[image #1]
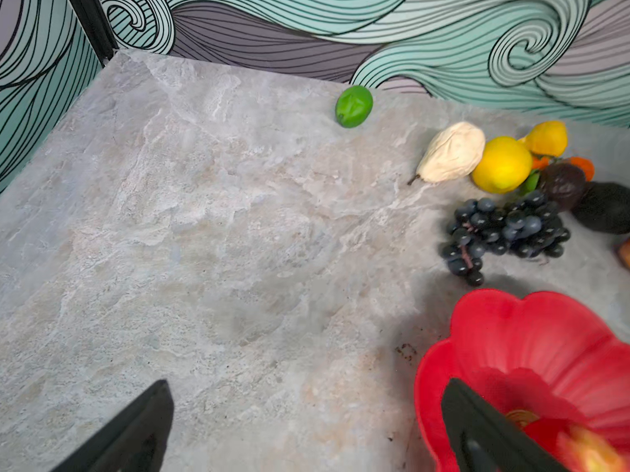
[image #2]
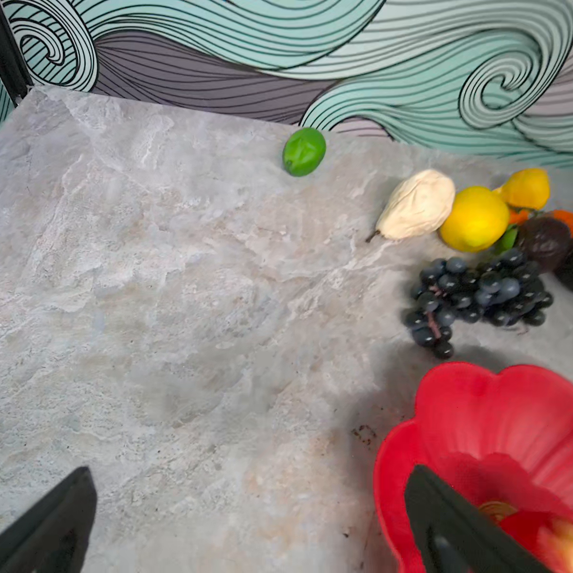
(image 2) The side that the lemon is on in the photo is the right.
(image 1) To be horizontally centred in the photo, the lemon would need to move left.
